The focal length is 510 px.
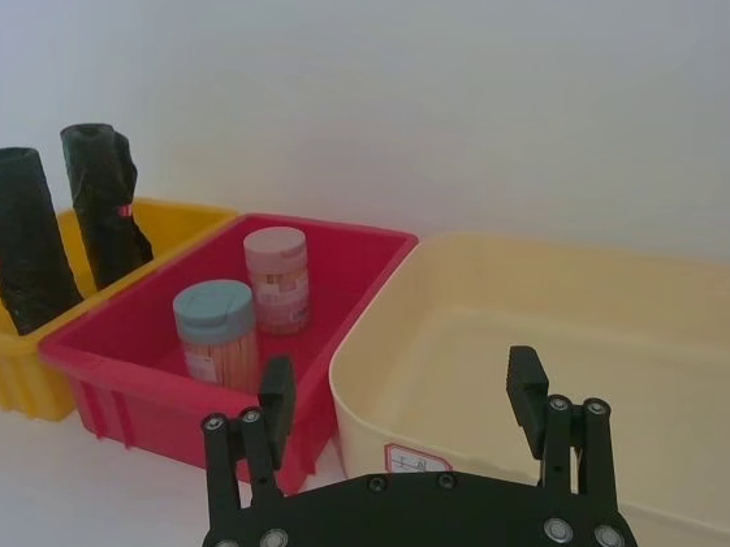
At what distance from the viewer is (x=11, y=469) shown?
32.1 cm

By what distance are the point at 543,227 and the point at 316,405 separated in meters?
0.29

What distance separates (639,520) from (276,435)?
142 mm

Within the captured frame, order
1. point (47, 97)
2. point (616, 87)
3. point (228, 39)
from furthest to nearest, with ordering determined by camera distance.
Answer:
point (47, 97)
point (228, 39)
point (616, 87)

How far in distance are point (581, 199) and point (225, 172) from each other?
0.38 m

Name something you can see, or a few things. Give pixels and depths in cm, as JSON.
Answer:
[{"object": "cream tub", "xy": [694, 337], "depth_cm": 40.8}]

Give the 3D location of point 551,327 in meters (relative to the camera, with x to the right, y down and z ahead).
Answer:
(0.162, 0.047, 0.440)

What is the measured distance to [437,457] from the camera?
0.730 feet

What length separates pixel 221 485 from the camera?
0.13 meters

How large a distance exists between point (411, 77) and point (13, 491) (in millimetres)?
420

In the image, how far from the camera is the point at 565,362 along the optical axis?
1.323ft

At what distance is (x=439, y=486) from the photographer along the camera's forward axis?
114 millimetres

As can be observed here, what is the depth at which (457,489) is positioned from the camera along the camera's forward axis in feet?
0.37

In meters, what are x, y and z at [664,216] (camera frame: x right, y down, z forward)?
(0.255, -0.048, 0.423)

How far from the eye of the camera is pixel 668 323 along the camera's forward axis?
0.41m

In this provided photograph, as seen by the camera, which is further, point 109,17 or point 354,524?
point 109,17

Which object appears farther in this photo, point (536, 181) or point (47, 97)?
point (47, 97)

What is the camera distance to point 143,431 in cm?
32.1
